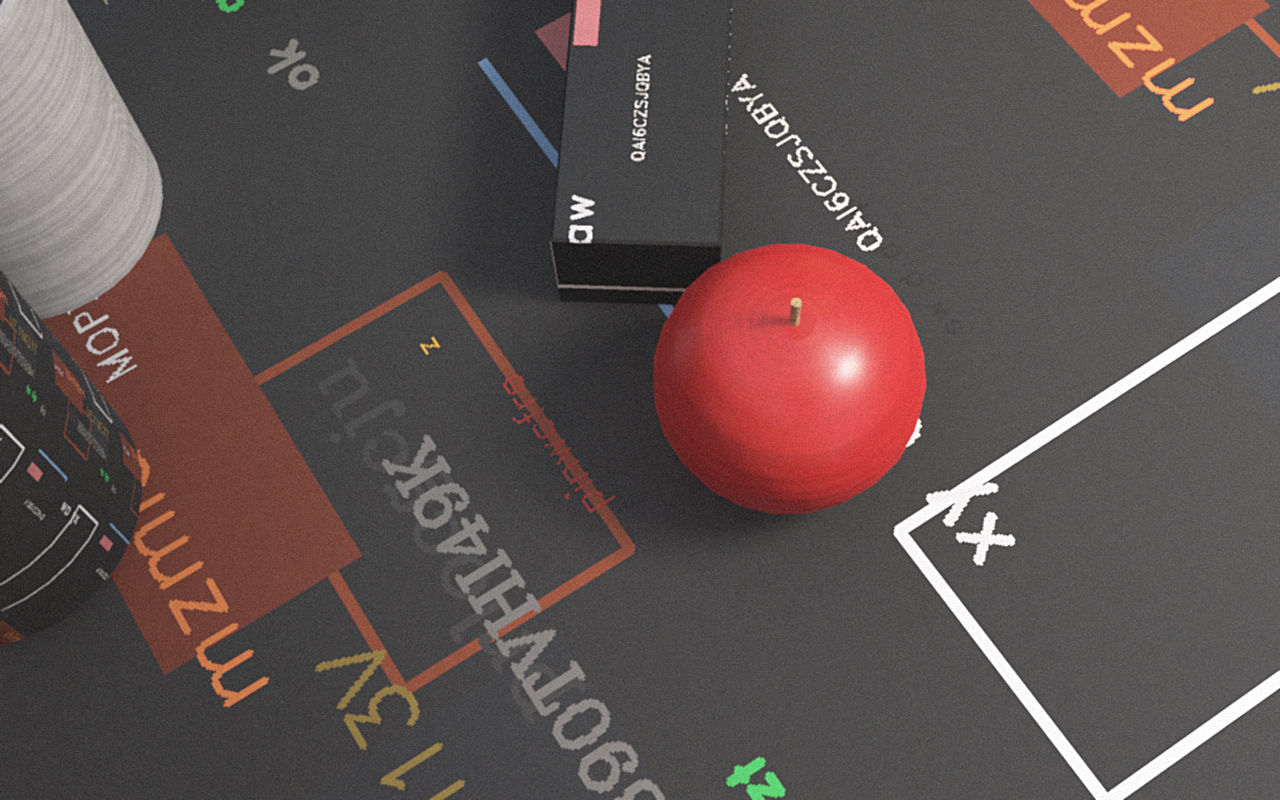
Depth to pixel column 704, row 302, please. Tell me briefly. Answer: Its depth is about 41.2 centimeters.
Tell me the distance between the camera and pixel column 588, row 682. Tell me briefly. Answer: That's 43.3 centimeters.
From this vantage point, how far off is pixel column 124, row 183? Tell me briefly. Answer: Its depth is about 46.9 centimeters.
Taking depth into account, what's the distance between pixel column 931, row 365 and pixel column 704, row 302? Tell me briefly. Answer: Straight line: 8.8 centimeters.
At what distance from the camera does pixel column 537, row 221 appear? Tell me briefly. Answer: I'd estimate 49.1 centimeters.
Taking depth into account, what's the distance between pixel column 1111, row 550 and pixel column 537, row 221? Tell me briefly. Answer: roughly 19.0 centimeters
What's the depth of pixel column 252, row 102 in this frame? Tell me briefly. Answer: Estimated at 51.3 centimeters.
